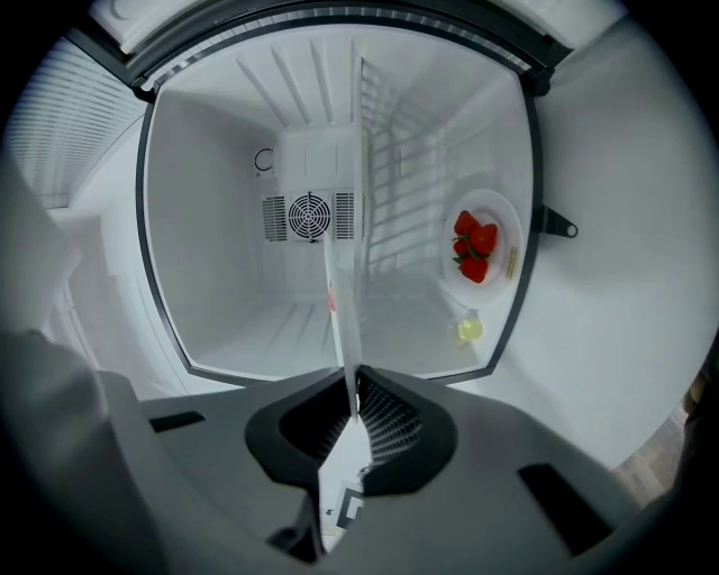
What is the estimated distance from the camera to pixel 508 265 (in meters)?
0.15

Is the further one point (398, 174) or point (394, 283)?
point (394, 283)

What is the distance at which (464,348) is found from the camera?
0.21 m

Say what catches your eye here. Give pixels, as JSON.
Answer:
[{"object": "plate", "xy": [343, 303]}]

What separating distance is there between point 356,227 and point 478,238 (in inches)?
5.26

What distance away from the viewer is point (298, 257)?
33.2 centimetres

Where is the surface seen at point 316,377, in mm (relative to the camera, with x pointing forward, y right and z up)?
(87, -24, -52)

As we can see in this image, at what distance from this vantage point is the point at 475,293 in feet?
0.68

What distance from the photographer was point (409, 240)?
0.33m

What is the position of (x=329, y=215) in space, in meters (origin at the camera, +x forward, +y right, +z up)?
(0.301, -0.056, 0.132)

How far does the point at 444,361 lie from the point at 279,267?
34.2cm

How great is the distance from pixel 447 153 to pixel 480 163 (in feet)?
0.33

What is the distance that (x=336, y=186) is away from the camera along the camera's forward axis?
0.29m

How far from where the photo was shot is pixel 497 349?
17.9 cm

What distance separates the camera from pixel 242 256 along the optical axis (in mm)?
279

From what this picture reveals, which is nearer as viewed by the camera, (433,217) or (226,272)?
(226,272)

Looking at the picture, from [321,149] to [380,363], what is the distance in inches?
14.46

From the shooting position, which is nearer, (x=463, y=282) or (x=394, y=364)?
(x=394, y=364)
